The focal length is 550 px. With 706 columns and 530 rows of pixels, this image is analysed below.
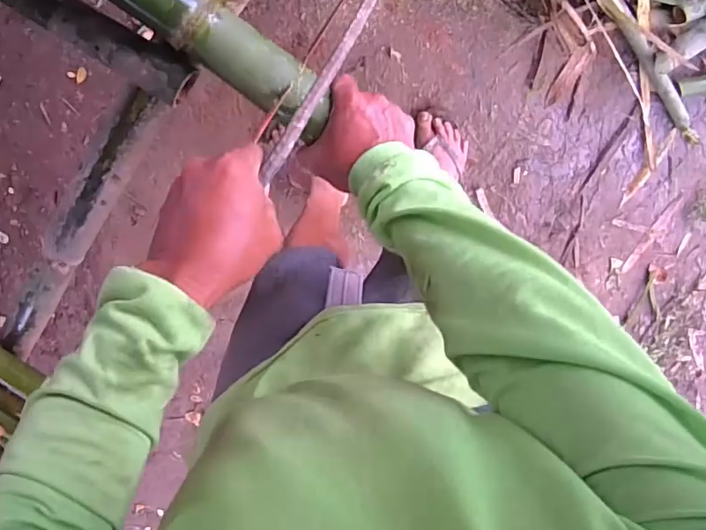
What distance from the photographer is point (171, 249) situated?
325 millimetres

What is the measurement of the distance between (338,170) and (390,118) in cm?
6.7

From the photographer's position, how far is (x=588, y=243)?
4.087 ft

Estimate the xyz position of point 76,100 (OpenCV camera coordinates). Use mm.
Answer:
(-620, -370, 1074)

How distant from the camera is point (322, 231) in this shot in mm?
975

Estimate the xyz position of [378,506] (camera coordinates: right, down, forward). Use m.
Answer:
(0.014, 0.109, 0.231)

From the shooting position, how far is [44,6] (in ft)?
1.35

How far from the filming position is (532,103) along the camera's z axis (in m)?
1.08

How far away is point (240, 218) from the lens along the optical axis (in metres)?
0.34

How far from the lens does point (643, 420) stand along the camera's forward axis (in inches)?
9.15

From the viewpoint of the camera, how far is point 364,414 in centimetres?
32.3

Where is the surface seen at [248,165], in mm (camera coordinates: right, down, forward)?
(-67, -64, 340)

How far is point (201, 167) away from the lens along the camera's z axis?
33.1 centimetres

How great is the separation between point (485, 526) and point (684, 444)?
105 mm
